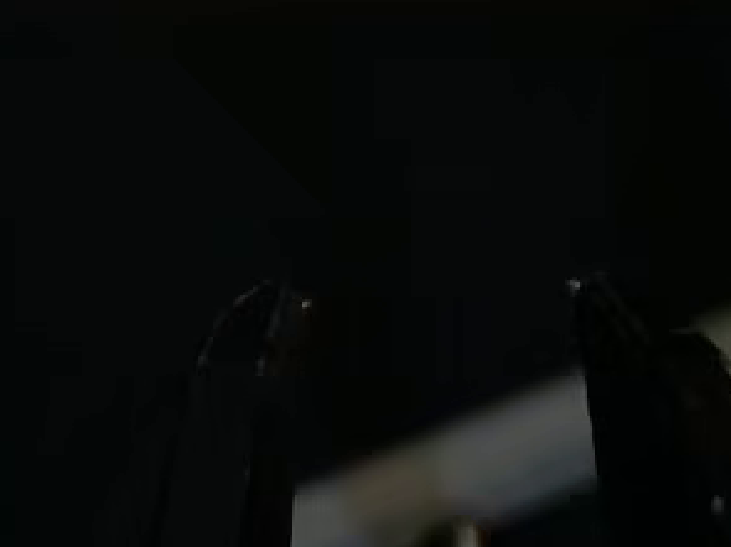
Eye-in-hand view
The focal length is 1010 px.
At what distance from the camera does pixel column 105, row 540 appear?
7.4 centimetres
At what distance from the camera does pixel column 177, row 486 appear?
7.8 centimetres
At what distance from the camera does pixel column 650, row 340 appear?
9.4 centimetres
